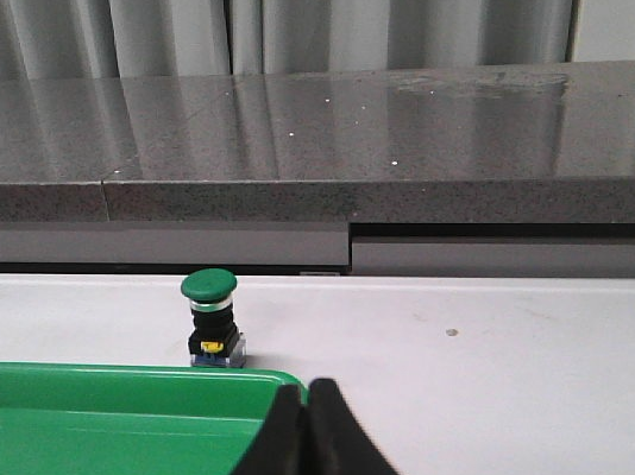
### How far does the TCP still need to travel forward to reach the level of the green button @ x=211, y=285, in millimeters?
266

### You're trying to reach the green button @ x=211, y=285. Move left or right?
left

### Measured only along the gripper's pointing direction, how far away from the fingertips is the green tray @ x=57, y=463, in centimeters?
19.3

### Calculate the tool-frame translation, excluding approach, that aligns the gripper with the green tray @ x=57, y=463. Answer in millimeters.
left: 151, then down: 166

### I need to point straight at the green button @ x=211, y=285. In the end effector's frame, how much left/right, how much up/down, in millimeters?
left: 65, then down: 79

